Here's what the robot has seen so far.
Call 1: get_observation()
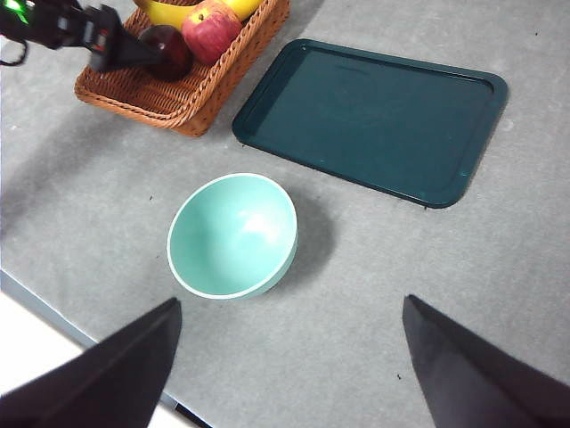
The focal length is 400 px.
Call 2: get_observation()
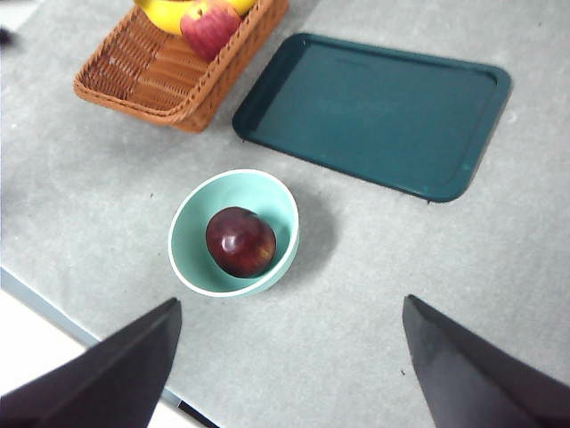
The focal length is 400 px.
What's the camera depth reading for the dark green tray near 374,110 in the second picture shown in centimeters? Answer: 42.7 centimeters
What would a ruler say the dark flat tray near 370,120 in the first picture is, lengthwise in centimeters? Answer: 27.1 centimeters
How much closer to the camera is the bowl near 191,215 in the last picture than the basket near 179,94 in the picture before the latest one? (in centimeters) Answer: 13.2 centimeters
